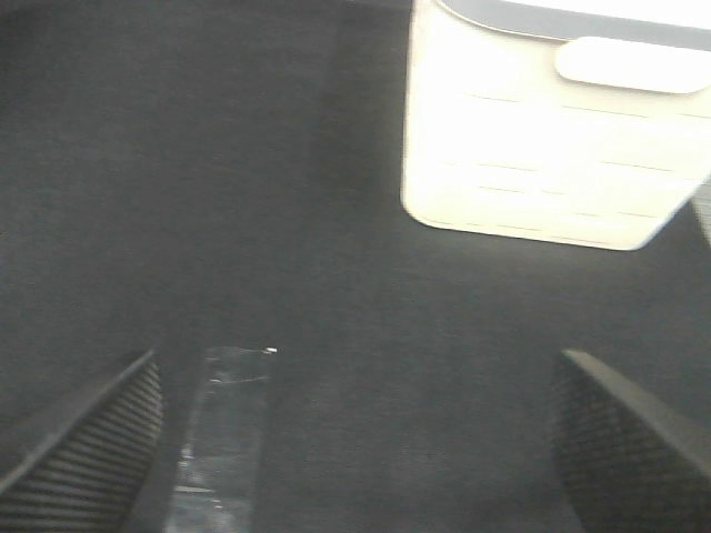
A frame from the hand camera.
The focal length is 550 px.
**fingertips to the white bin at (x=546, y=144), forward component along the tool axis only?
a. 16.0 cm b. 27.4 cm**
b.

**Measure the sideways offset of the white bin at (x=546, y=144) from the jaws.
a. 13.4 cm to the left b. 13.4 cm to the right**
b.

